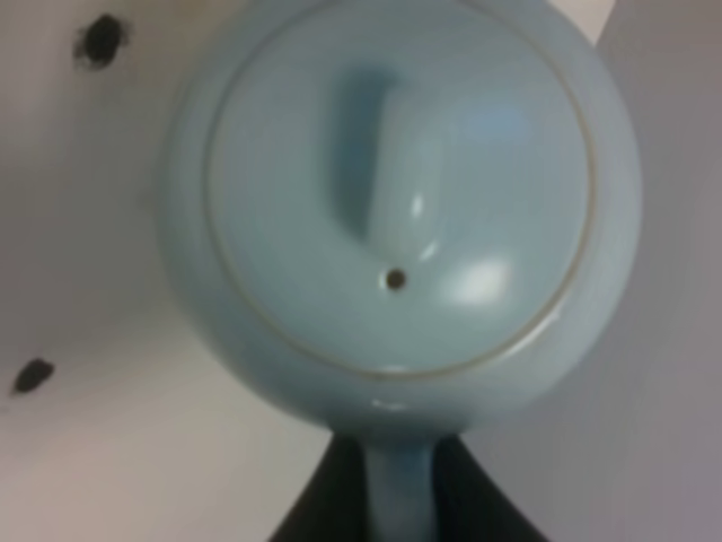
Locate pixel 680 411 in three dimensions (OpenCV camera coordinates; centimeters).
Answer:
(18.0, 7.6, 38.4)

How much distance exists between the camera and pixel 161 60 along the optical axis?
16.1cm

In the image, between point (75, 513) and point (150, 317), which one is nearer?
point (75, 513)

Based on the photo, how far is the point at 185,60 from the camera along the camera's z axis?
16.5cm

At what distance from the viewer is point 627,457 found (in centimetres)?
38.3

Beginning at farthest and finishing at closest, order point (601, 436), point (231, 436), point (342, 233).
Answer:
point (601, 436) → point (231, 436) → point (342, 233)

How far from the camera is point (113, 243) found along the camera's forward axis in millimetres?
176

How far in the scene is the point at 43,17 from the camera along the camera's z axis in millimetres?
139

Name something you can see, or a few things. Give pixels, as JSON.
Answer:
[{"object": "blue porcelain teapot", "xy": [395, 216]}]

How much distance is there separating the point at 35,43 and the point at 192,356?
10.6 cm

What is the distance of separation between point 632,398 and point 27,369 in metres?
0.316

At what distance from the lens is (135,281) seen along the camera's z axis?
0.187 meters

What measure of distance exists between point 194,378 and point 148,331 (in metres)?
0.030

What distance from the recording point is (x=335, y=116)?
0.111 meters

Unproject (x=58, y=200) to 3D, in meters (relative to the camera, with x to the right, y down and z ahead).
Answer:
(-0.070, -0.018, 0.160)

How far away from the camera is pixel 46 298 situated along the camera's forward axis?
0.560 feet

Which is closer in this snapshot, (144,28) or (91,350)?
(144,28)

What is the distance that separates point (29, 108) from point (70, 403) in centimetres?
8.5
